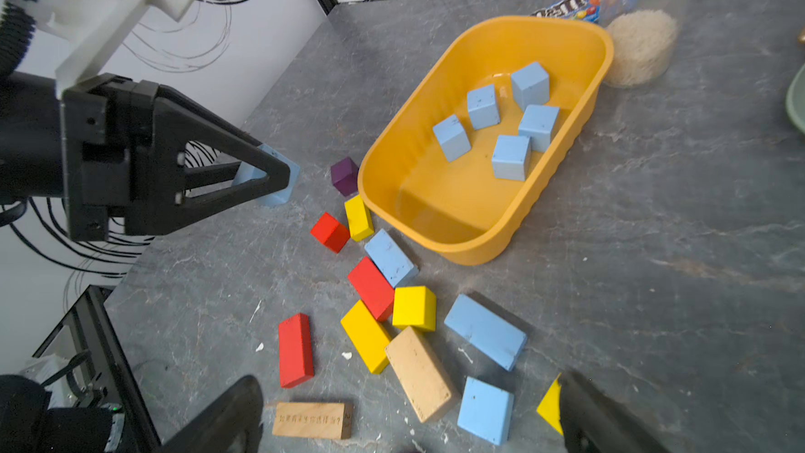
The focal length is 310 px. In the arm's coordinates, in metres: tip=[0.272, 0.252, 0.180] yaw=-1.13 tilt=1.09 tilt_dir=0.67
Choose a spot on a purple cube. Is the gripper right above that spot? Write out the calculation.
Purple cube: at (343, 170)
Spot straight below the gripper: (493, 409)
Offset right in the image ~ -0.149 m
Offset up in the image ~ 0.236 m
Image right, in the arm's axes = (cos(yaw), sin(yaw)) = (cos(-1.13), sin(-1.13)) = (0.427, -0.904)
Image up, in the arm's axes = (-sin(yaw), cos(yaw)) = (0.904, 0.427)
Move = offset right * image right + offset up * image up = -0.149 * (0.427, -0.904) + 0.236 * (0.904, 0.427) = (0.150, 0.235) m
Target = tip + move = (0.272, 0.252) + (0.150, 0.235) = (0.422, 0.487) m
Distance to move = sqrt(0.150**2 + 0.235**2) = 0.279 m
Lined up (within 0.02 m)? 0.279 >= 0.02, so no
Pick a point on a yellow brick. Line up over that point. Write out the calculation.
Yellow brick: at (368, 335)
Spot straight below the gripper: (493, 409)
Offset right in the image ~ -0.108 m
Offset up in the image ~ 0.055 m
Image right, in the arm's axes = (cos(yaw), sin(yaw)) = (cos(-1.13), sin(-1.13)) = (0.427, -0.904)
Image up, in the arm's axes = (-sin(yaw), cos(yaw)) = (0.904, 0.427)
Move = offset right * image right + offset up * image up = -0.108 * (0.427, -0.904) + 0.055 * (0.904, 0.427) = (0.004, 0.121) m
Target = tip + move = (0.272, 0.252) + (0.004, 0.121) = (0.276, 0.373) m
Distance to move = sqrt(0.004**2 + 0.121**2) = 0.121 m
Lined up before the move (within 0.02 m)? 0.121 >= 0.02, so no
